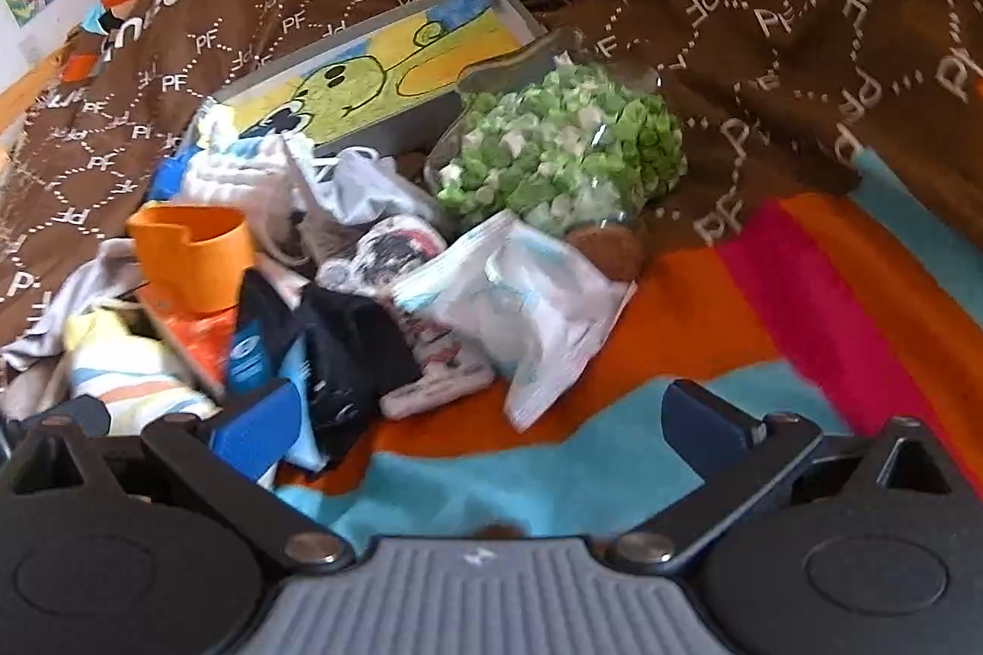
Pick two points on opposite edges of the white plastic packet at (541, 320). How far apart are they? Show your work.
True span ~ 7.9 cm
Edge pixels: (461, 236), (586, 367)
Span in the image = sqrt((586 - 461)**2 + (367 - 236)**2) = 181 px
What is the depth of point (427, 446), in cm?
23.1
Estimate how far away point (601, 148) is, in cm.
27.5
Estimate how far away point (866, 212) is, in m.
0.216
